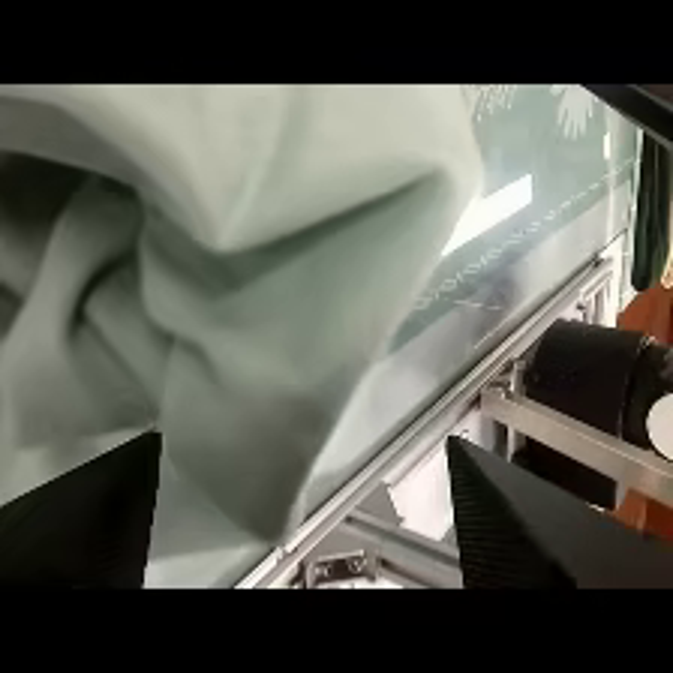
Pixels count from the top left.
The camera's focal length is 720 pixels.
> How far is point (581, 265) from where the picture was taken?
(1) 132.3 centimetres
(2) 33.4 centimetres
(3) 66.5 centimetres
3
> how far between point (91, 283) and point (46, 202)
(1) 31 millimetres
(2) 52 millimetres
1
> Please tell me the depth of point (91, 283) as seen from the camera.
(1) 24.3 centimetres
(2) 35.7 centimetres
1
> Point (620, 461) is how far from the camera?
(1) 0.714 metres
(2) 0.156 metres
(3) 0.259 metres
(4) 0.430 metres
4
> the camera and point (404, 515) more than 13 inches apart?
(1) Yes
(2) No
1
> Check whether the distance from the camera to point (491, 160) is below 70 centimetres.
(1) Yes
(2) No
1
